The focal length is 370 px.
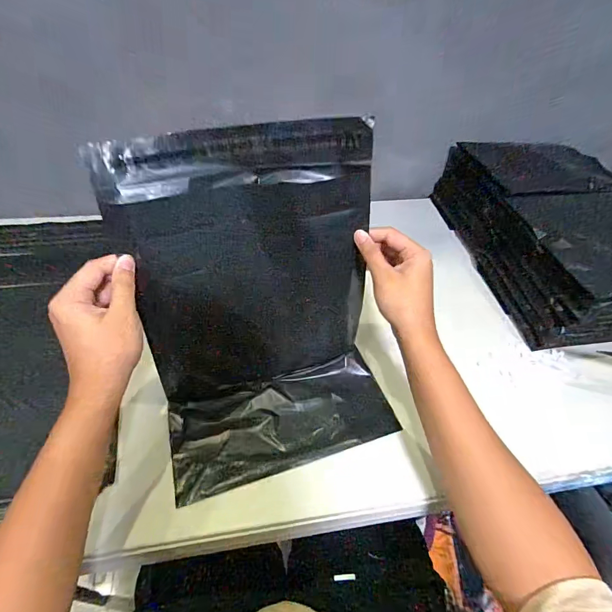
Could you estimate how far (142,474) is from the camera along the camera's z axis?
16.49 inches

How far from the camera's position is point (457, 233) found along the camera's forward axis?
75.4 centimetres

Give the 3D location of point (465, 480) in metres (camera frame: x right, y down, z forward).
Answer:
(0.149, 0.163, 0.348)

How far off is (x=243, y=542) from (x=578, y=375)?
51.1 centimetres

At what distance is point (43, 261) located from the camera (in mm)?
695

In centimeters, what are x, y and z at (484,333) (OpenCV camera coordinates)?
(28.5, 4.4, 59.3)

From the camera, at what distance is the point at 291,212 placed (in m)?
0.427

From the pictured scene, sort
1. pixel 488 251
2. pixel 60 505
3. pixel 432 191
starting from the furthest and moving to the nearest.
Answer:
pixel 432 191
pixel 488 251
pixel 60 505

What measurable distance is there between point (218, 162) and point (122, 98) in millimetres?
347

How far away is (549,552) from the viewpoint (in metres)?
0.302

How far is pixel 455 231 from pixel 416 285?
42.4 centimetres

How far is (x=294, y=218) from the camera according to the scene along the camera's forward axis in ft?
1.414

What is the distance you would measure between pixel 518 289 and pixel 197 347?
1.657ft

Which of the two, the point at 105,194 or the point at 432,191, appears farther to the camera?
the point at 432,191

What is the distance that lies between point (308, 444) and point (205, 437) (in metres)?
0.126

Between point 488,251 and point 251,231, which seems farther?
point 488,251

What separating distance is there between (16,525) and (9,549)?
0.051ft

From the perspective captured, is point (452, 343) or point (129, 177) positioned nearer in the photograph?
point (129, 177)

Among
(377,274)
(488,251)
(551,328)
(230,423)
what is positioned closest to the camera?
(377,274)

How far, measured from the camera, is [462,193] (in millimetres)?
758

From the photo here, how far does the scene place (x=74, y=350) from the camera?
1.074ft

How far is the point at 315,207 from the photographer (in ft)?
1.383

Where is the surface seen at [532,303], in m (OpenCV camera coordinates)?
(0.350, -0.004, 0.575)
